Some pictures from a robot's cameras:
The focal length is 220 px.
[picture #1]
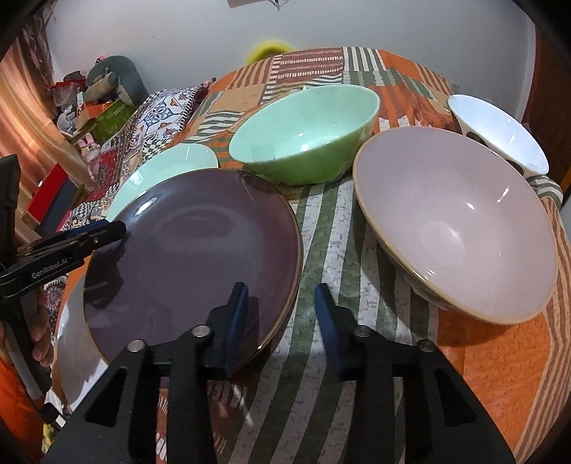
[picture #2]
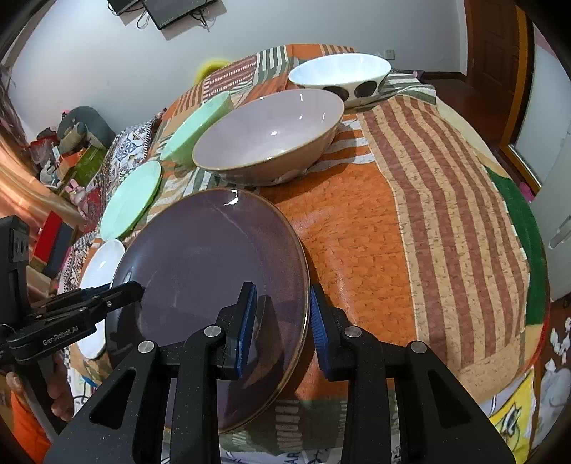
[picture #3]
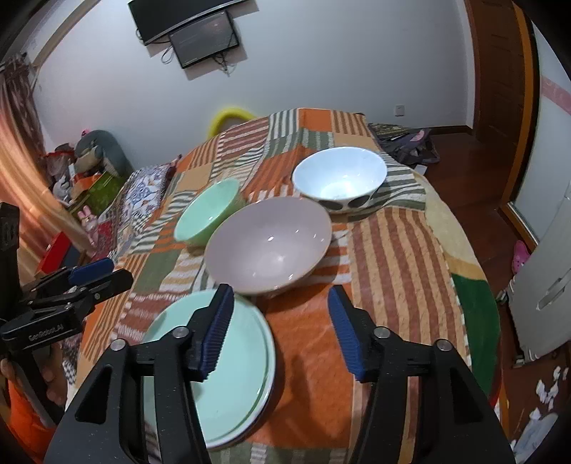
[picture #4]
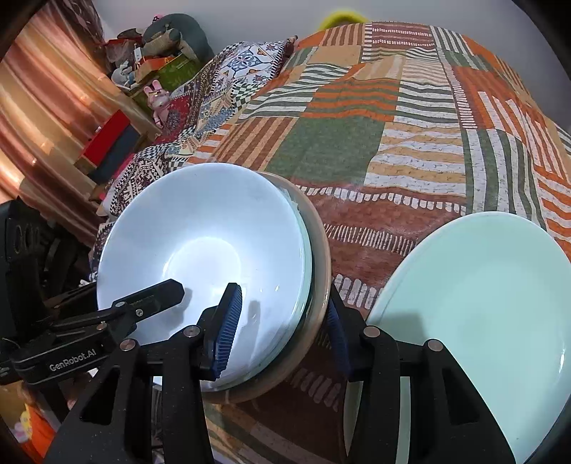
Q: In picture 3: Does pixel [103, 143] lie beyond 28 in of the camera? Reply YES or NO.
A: YES
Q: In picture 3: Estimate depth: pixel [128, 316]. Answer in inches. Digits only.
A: 12.6
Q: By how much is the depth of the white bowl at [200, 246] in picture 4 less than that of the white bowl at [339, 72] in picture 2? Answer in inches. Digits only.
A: 4.0
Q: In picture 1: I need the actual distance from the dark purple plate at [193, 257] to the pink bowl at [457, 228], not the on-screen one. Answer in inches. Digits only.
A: 8.1
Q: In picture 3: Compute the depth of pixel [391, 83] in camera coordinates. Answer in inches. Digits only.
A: 45.8
